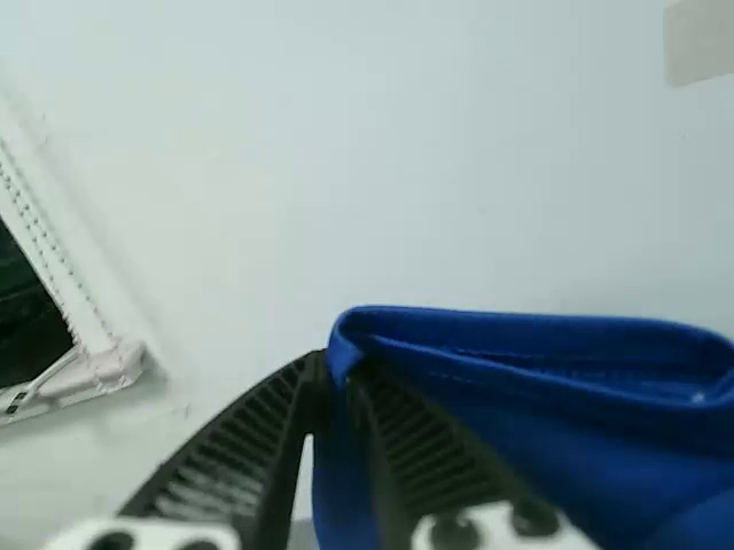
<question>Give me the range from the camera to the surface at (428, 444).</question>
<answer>96 mm</answer>
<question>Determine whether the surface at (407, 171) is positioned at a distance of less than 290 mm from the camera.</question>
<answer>no</answer>
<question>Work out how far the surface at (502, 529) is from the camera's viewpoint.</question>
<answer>72 mm</answer>
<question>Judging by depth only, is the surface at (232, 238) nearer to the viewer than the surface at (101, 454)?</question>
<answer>yes</answer>
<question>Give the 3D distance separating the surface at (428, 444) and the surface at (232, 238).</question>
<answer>433 mm</answer>
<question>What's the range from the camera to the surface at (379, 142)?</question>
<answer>456 mm</answer>
